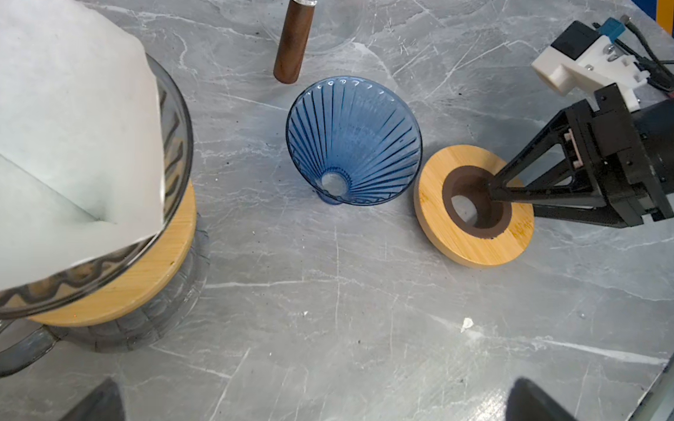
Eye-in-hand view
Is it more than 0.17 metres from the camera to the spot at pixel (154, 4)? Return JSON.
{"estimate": true}
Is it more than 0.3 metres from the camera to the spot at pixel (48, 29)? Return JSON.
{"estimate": false}
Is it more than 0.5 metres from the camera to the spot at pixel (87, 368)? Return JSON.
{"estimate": false}
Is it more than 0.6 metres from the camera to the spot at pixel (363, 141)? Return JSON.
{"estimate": false}
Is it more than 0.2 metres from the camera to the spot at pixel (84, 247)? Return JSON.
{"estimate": false}
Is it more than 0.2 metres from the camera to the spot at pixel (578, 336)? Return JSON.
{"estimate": true}
